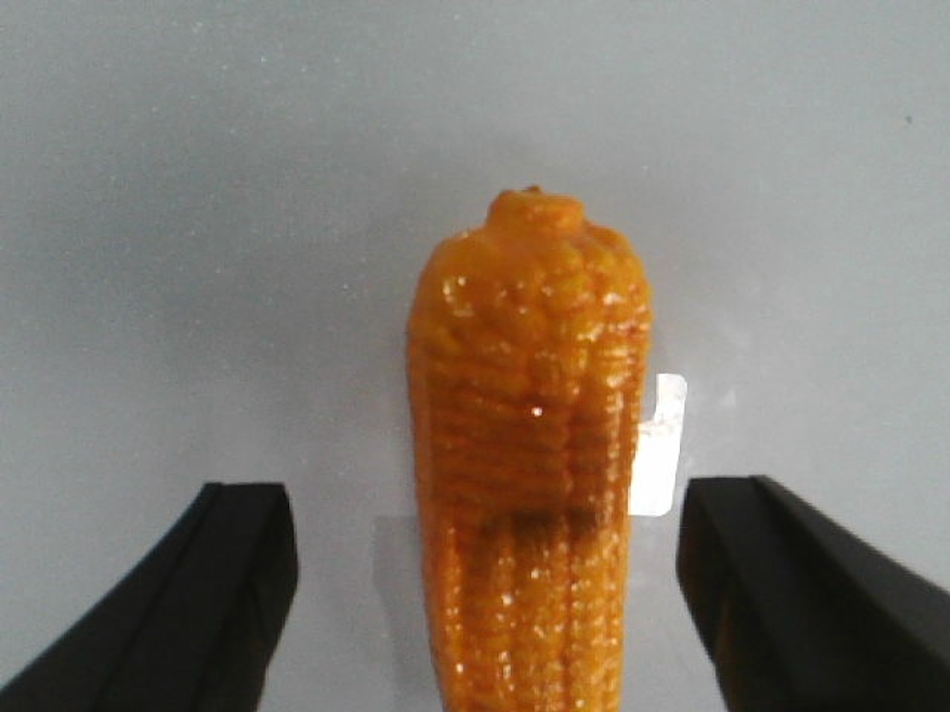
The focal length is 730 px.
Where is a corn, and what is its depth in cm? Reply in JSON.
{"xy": [529, 319], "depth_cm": 12.1}
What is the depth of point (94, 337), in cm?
16.9
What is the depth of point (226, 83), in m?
0.16
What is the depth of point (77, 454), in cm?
17.5
